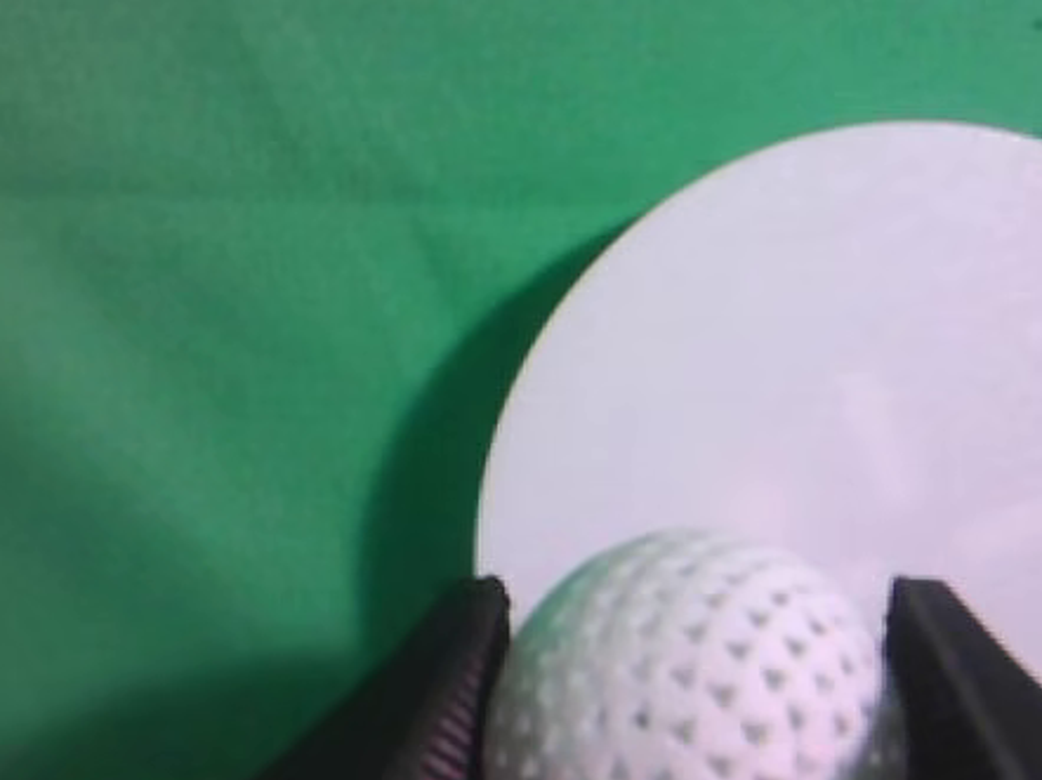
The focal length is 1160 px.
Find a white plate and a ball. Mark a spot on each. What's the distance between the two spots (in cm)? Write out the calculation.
White plate: pixel (991, 406), depth ≈ 16.5 cm
Ball: pixel (698, 743), depth ≈ 9.0 cm
Difference across the image ≈ 4.9 cm
Depth difference = 16.5 - 9.0 = 7.5 cm
Total distance = √(difference across the image² + depth difference²) = √(4.9² + 7.5²) = 9.0 cm
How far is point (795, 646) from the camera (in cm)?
9.6
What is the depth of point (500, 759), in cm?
9.8
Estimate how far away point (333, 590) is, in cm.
18.1
